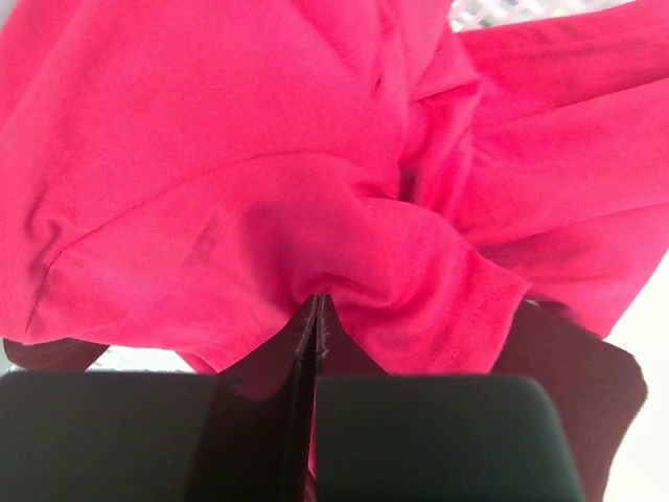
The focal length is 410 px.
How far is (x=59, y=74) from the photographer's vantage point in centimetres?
12.7

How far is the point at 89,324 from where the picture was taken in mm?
149

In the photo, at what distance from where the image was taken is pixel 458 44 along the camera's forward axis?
20.5cm

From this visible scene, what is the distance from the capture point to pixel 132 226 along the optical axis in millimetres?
143

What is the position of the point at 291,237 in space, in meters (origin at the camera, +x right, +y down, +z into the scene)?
(-0.016, -0.006, 0.155)

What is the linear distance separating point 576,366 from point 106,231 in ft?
0.61

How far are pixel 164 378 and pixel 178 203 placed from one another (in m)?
0.12

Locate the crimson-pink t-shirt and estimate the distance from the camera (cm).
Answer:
(210,158), 14.7 cm

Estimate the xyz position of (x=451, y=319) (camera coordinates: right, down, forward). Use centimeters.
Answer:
(4.7, 2.6, 16.5)

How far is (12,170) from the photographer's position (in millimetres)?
128

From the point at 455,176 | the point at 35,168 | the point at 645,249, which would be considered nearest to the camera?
the point at 35,168

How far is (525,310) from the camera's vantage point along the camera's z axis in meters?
0.17

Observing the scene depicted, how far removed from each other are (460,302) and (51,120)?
0.16 metres

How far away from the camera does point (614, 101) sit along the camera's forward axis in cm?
18.9

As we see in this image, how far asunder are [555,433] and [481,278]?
14.5cm

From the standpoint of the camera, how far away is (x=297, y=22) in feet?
0.48

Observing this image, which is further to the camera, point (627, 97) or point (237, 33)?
point (627, 97)

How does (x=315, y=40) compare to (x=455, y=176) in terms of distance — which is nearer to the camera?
(x=315, y=40)
